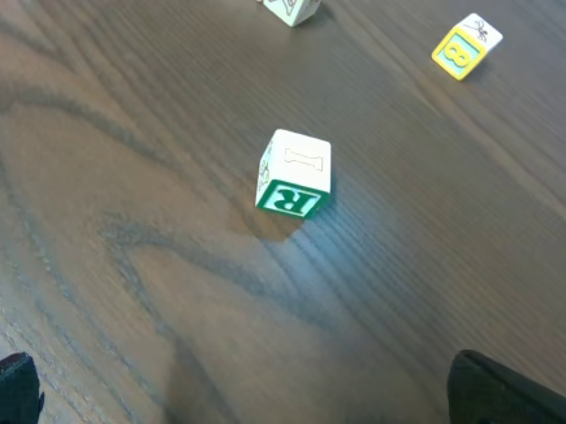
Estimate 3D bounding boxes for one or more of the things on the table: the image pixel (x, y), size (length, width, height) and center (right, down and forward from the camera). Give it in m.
1. white toy block: [296, 169]; [0.033, 0.032, 0.030]; [0.002, -0.016, 0.219] m

